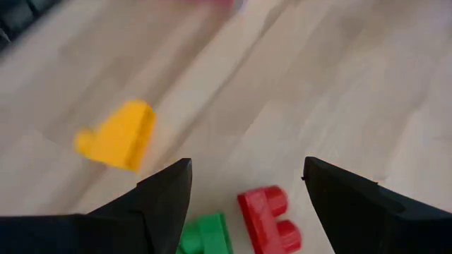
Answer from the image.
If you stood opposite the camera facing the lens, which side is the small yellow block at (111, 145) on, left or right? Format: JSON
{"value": "right"}
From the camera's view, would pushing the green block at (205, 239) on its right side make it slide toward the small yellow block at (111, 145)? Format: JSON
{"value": "yes"}
